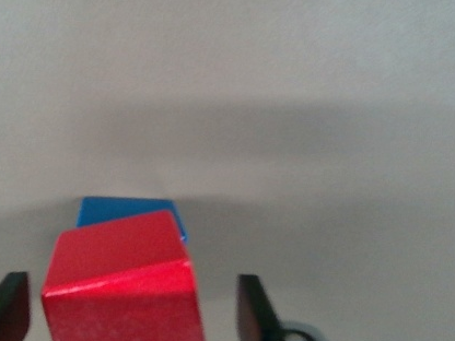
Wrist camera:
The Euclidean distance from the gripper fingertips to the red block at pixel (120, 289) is 2.5 centimeters.
